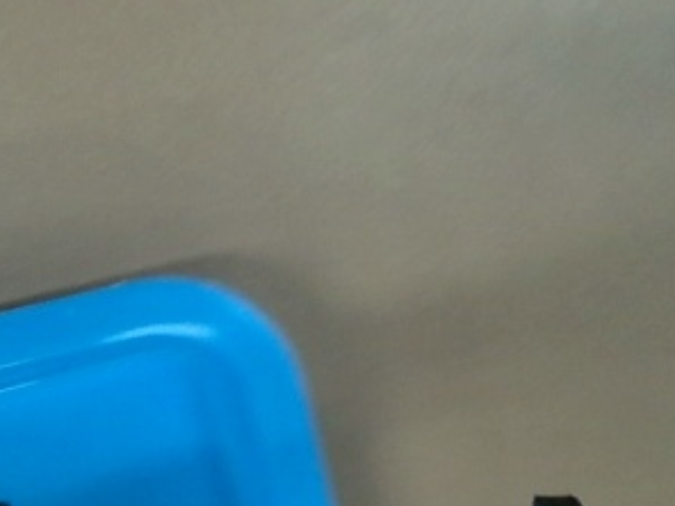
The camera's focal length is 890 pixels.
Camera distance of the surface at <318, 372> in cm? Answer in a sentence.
The range from the camera to the surface at <318, 372> is 26.8 centimeters.
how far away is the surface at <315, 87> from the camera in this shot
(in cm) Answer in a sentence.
The camera's distance to the surface at <315, 87> comes out to 25.8 centimeters.
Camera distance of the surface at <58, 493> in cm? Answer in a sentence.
The distance between the lens and the surface at <58, 493> is 25.7 centimeters.
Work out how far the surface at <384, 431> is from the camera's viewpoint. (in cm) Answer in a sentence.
The camera's distance to the surface at <384, 431> comes out to 27.3 centimeters.
